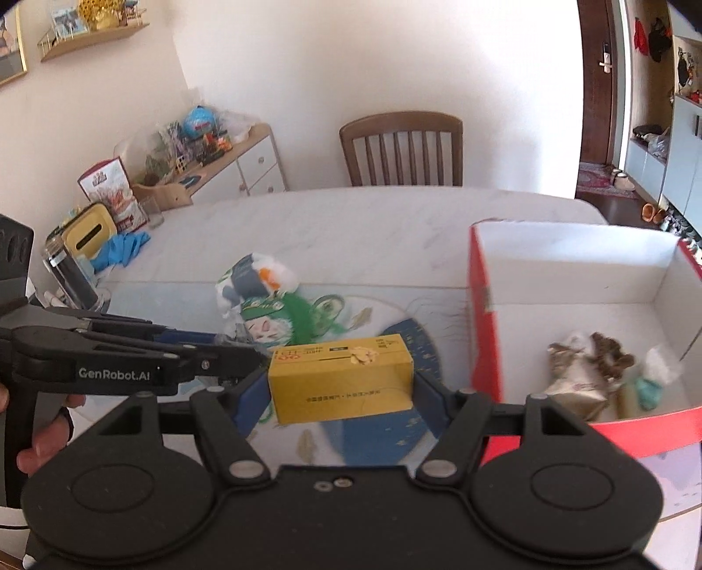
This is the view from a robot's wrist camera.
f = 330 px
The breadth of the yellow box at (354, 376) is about 0.035 metres.
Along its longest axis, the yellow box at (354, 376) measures 0.060 metres.
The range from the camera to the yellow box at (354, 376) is 0.131 metres.
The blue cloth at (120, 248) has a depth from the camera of 0.663 metres.
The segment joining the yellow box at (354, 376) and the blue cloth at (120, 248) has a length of 0.787 metres.
